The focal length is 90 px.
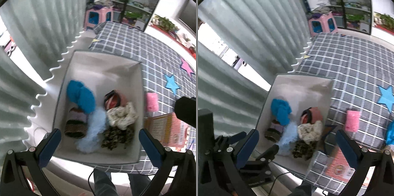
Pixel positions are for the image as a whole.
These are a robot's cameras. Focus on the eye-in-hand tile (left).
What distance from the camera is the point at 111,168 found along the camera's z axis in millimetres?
222

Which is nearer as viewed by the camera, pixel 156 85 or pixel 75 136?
pixel 75 136

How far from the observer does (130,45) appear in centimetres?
38.7

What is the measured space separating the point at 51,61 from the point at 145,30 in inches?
62.96

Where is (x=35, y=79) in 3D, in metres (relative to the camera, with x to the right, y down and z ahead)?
(-0.621, -0.196, 0.750)

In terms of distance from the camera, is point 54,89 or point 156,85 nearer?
point 156,85

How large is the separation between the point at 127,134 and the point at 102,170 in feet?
0.501

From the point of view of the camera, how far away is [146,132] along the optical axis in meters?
0.088

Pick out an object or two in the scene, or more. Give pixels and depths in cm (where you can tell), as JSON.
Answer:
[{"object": "leopard-print cloth", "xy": [117, 137], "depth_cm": 21.5}, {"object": "bright blue fleece", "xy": [81, 96], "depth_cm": 22.5}, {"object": "white storage box", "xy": [140, 96], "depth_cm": 22.7}, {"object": "pink stool", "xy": [97, 16]}, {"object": "polka-dot cloth", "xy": [121, 115], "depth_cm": 24.3}]

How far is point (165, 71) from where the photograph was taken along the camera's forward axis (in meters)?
0.361

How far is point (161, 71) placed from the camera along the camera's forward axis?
0.358 meters

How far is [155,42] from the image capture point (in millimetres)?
419

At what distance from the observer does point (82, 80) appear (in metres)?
0.308

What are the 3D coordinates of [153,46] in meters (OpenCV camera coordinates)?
(0.324, -0.307, 0.408)

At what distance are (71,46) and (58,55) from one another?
0.285m

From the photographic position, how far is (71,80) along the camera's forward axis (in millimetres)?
234

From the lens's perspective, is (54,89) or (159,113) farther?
(54,89)

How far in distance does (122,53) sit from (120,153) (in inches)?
15.29
